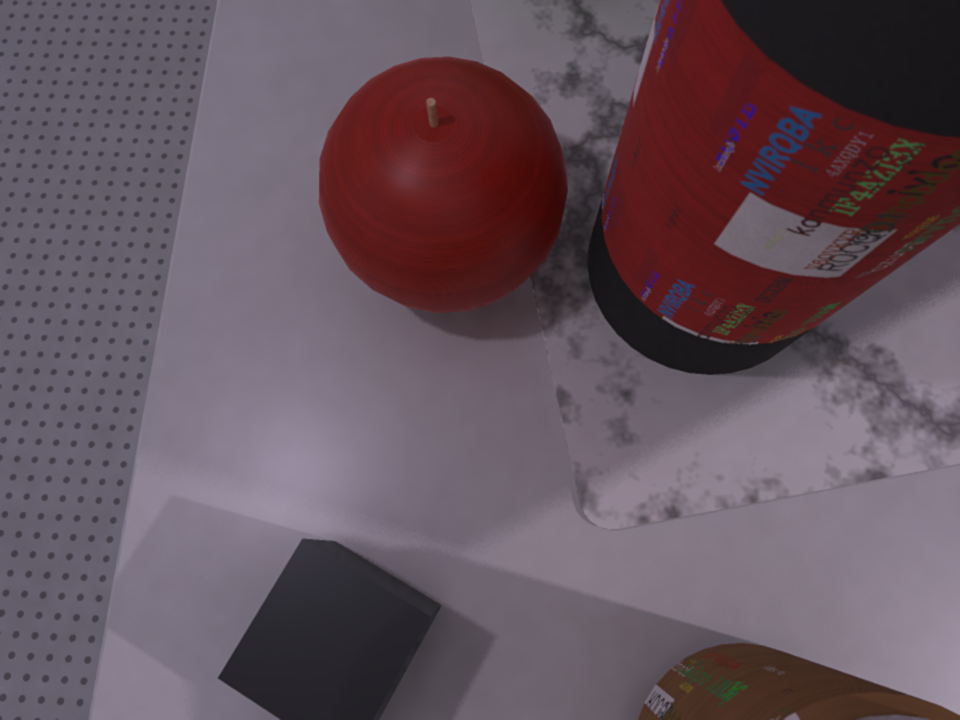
How far away does the spot at column 437, row 148 sit from the point where this was shot (centimeters)? Answer in JSON.

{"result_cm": 20.4}

The cube at pixel column 330, row 637 is how far from the camera (centimeters)? Answer in JSON.

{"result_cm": 20.3}

is the camera less than 30 centimetres away from the spot at column 853, row 678
Answer in JSON.

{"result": true}

Which is closer: the spot at column 646, row 108, the spot at column 418, row 515? Answer in JSON.

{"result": "spot at column 646, row 108"}

How far back from the lens is the spot at column 613, row 299 (centimeters)? Answer in JSON.

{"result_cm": 24.9}

Give me the depth of the spot at column 34, row 614. I need it in centimeters. Answer in JSON.

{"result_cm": 85.9}

How far does the camera sit from the spot at column 648, row 498 (centimeters)? Answer in JSON.

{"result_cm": 25.2}

